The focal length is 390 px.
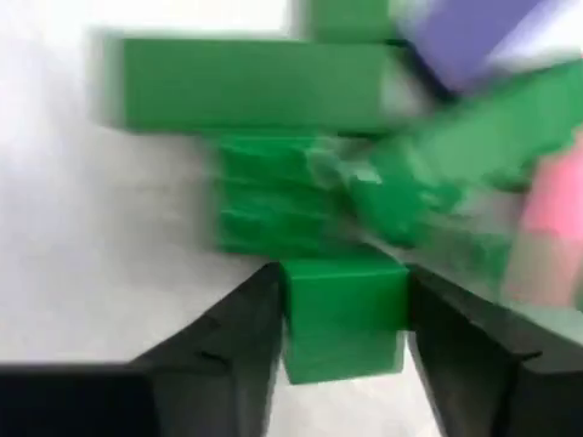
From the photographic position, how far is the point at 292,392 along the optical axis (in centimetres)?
12.6

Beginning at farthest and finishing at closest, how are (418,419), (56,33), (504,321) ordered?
1. (418,419)
2. (56,33)
3. (504,321)

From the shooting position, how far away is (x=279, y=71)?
8.6 centimetres

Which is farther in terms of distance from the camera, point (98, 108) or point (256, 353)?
point (98, 108)

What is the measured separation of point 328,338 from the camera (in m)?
0.089

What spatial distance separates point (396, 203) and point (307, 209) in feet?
0.067

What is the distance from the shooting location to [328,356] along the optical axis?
0.090 meters

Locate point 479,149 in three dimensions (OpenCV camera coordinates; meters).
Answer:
(0.039, -0.014, 0.080)

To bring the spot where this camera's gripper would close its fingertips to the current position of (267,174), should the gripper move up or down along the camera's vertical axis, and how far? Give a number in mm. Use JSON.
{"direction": "up", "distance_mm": 28}

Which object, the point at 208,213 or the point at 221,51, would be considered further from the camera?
the point at 208,213

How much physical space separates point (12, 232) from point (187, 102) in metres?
0.063

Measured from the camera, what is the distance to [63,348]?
116mm

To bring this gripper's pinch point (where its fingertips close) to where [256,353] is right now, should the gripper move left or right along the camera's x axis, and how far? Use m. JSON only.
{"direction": "left", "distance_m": 0.019}

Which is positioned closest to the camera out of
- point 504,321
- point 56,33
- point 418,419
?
point 504,321

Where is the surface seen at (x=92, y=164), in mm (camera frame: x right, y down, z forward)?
(-52, -14, 105)

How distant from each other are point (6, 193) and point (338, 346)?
0.094 m

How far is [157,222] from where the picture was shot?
0.360 ft

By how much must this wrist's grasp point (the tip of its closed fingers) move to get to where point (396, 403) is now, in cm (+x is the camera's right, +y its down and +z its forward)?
(2.2, 4.3, 2.1)

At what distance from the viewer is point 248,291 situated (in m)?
0.087

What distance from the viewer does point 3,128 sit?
0.101 metres

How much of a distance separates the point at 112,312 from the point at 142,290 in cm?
1.1

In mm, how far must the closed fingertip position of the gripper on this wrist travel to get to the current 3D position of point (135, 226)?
58

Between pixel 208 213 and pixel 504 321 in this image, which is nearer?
pixel 504 321

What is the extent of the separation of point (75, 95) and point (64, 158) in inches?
0.65

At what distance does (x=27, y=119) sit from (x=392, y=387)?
0.132 metres

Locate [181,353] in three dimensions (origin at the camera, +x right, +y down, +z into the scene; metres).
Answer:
(-0.017, 0.021, 0.061)

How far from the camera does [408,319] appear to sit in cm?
9.8
